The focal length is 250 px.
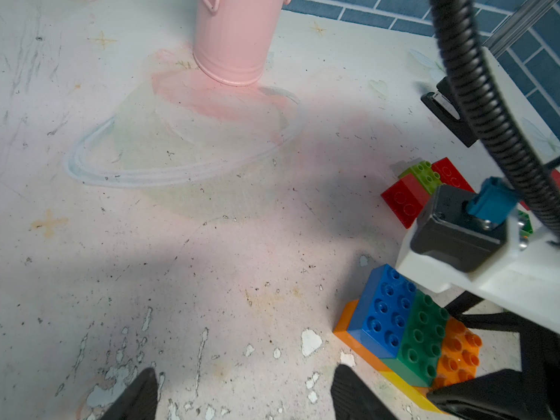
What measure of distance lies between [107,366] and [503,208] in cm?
24.2

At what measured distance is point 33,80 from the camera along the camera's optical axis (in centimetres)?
22.6

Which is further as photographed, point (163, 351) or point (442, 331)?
point (442, 331)

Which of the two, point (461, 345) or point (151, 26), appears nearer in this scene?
point (461, 345)

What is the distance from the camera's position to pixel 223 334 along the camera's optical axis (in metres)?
0.192

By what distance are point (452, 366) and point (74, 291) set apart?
29.0cm

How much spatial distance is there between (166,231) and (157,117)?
0.123m

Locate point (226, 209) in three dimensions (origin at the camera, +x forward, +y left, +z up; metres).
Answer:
(0.241, 0.053, -0.001)

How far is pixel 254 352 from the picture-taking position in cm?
19.5

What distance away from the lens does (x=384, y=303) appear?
20.9 cm

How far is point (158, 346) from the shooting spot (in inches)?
6.75

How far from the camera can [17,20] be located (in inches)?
9.85

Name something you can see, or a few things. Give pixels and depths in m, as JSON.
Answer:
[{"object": "yellow brick", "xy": [400, 385], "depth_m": 0.216}]

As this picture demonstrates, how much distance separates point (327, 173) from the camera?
0.308 m

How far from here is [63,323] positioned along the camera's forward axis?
15.6cm

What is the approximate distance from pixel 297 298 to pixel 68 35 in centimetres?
36.3

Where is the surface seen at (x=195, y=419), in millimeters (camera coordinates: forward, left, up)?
(162, 59, -137)
